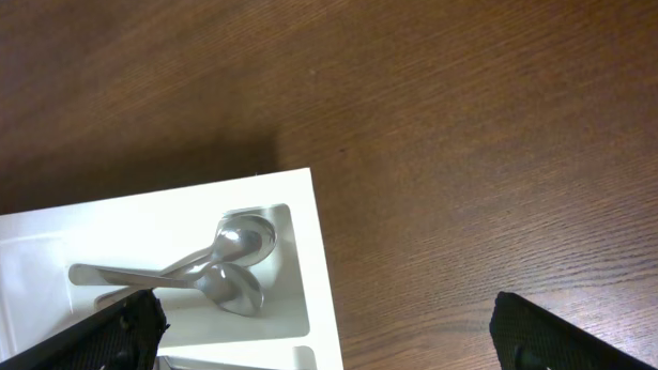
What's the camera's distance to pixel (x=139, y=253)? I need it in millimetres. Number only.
300
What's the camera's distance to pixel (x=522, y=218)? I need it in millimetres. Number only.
264
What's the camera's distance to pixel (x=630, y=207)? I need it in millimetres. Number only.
255
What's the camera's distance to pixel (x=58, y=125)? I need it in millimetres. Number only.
307
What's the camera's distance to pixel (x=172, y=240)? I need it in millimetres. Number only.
295
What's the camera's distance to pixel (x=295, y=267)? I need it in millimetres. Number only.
277
